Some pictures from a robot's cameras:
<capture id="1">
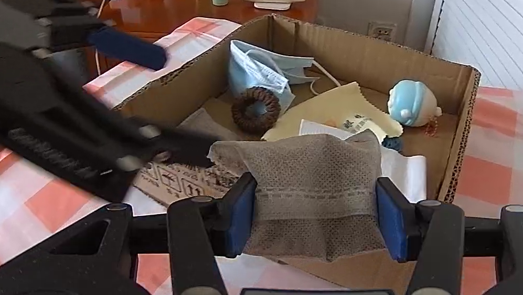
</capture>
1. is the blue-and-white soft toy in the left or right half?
Right.
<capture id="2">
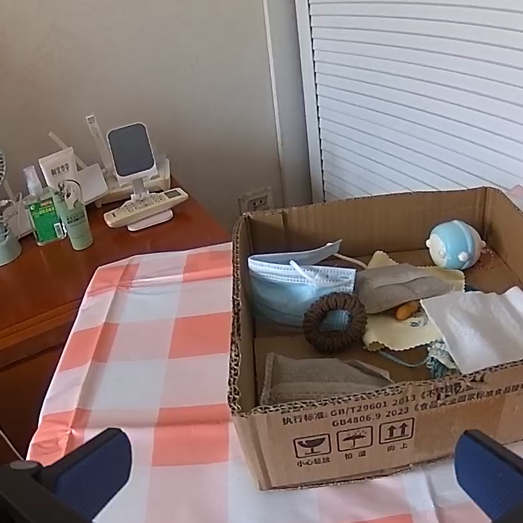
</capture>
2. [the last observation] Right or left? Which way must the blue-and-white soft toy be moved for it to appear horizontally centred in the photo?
Left.
